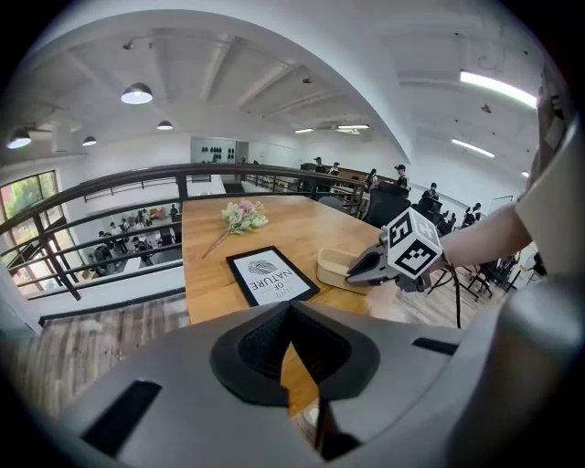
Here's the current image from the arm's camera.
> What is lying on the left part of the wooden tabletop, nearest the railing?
It is a small bunch of pale pink and white flowers with green leaves.
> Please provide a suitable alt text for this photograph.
A fisheye view from a gripper shows a wooden table with several items on it, beside a railing in a large, bright indoor space.
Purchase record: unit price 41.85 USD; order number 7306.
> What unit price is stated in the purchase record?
41.85 USD
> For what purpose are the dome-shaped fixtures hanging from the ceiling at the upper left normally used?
They are pendant lamps, which are normally used to light a room.
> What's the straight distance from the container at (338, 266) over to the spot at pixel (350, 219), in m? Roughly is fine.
0.58 metres
